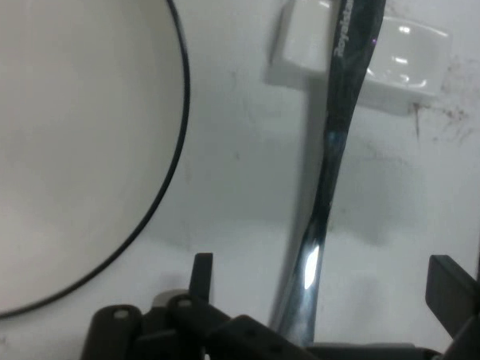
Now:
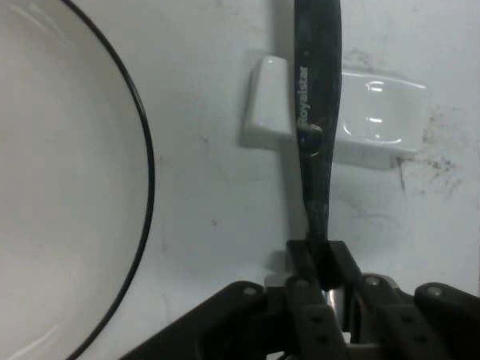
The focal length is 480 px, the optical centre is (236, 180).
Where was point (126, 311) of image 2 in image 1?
[148, 234]
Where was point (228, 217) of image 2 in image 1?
[249, 151]
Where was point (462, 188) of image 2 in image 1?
[472, 137]
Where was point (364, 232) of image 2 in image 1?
[378, 174]
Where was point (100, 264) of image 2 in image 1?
[125, 186]
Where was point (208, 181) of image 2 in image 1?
[233, 115]
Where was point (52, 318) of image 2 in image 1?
[76, 235]
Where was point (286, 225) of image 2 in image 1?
[304, 161]
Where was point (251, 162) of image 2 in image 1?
[275, 98]
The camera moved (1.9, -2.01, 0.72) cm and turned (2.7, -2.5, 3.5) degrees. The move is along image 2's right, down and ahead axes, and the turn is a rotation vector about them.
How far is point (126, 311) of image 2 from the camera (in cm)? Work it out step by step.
Match in image 1: (148, 234)
Lens distortion: small
With the camera's turn undone = (148, 234) rotated by (-2.7, 2.5, -3.5) degrees = (173, 261)
Disparity in y = 261 - 311 = -50 px
Pixels from centre = 261 - 180 = 81 px
Depth = (focal length * move down - pixels from centre * move ahead) / disparity = (480 * (-2.01) - 81 * 0.72) / (-50) = (-964.8 - 58.32) / (-50) = -1023.12 / (-50) = 20.5 cm
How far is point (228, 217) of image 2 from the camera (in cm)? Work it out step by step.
Match in image 1: (249, 151)
Lens distortion: small
With the camera's turn undone = (249, 151) rotated by (-2.7, 2.5, -3.5) degrees = (269, 172)
Disparity in y = 172 - 217 = -45 px
Pixels from centre = 172 - 180 = -8 px
Depth = (focal length * move down - pixels from centre * move ahead) / disparity = (480 * (-2.01) - (-8) * 0.72) / (-45) = (-964.8 - (-5.76)) / (-45) = -959.04 / (-45) = 21.3 cm
